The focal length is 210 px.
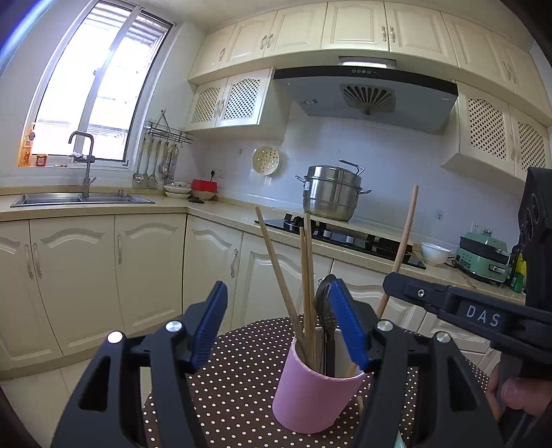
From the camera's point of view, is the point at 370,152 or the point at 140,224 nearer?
the point at 140,224

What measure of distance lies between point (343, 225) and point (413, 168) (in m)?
0.586

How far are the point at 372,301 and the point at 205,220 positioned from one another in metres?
0.755

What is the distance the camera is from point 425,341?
66 millimetres

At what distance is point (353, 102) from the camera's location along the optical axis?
860 millimetres

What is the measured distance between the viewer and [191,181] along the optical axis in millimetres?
1517

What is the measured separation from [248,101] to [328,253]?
949 millimetres

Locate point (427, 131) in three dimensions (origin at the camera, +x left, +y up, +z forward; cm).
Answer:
(-81.5, 53.6, 84.4)

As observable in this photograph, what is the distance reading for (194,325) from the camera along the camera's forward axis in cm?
7.8

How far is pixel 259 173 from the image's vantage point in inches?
50.91

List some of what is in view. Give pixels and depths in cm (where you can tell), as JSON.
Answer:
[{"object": "pink cup", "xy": [316, 396], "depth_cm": 13.0}, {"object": "tap", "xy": [87, 179]}, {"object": "black spoon", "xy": [324, 303]}]

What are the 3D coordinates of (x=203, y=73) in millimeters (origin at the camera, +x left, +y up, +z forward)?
(517, 1089, 1113)

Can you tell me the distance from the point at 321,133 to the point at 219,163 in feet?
2.524

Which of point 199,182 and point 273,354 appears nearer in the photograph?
point 273,354

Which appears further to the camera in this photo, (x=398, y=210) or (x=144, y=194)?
(x=144, y=194)

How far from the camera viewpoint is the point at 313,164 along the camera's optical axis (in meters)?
1.178

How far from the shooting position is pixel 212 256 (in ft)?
3.037

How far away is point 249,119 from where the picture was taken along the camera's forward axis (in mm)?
1046
